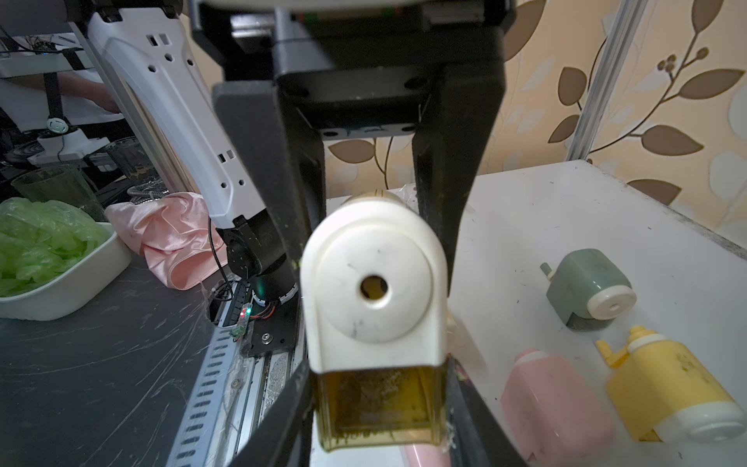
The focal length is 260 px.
Q1. Tell me how the hand must move, in its own frame, to be at the pink sharpener seen at (561,423). In inches, please. Roughly is fine.
A1. right 6 inches, down 5 inches and forward 2 inches

